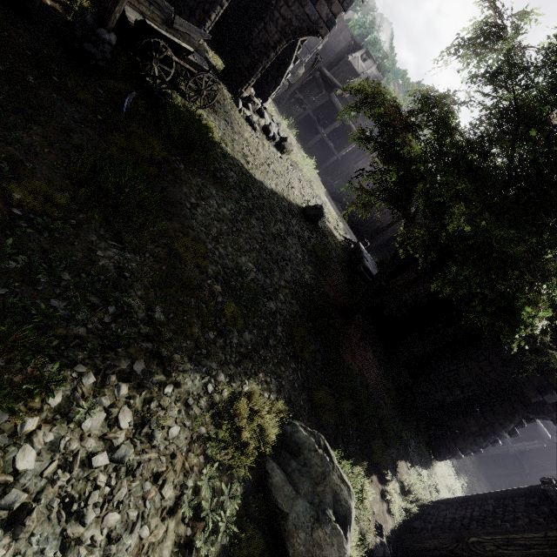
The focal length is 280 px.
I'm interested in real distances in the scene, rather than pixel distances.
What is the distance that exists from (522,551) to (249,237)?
944cm

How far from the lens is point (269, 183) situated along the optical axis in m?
12.3

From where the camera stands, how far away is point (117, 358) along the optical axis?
3861 millimetres

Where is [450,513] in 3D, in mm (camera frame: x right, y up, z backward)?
(4848, -6616, -7855)

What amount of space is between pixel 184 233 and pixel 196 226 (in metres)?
0.59

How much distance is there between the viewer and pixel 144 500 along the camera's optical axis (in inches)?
132

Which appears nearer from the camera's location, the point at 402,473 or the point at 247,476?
the point at 247,476

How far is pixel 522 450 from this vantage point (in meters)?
18.6

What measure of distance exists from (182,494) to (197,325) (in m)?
2.54

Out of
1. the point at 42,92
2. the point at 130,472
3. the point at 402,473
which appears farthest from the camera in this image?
the point at 402,473

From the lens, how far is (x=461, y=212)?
22.1 feet

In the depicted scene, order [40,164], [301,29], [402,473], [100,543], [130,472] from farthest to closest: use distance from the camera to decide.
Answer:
1. [301,29]
2. [402,473]
3. [40,164]
4. [130,472]
5. [100,543]

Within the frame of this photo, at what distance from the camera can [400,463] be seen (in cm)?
955

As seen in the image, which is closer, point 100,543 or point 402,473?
point 100,543

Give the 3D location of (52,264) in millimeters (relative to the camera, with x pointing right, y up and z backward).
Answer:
(-3024, 192, -3729)

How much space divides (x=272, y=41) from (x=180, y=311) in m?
13.5

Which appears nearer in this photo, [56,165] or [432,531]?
[56,165]

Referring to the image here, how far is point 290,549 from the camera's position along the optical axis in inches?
163

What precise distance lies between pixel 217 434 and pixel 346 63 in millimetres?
43738

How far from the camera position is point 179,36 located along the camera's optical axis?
9.34 meters

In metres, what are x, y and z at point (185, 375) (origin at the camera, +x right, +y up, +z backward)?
(-1.52, -1.59, -4.56)

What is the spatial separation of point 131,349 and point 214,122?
30.9 feet

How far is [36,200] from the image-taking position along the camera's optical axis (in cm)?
407
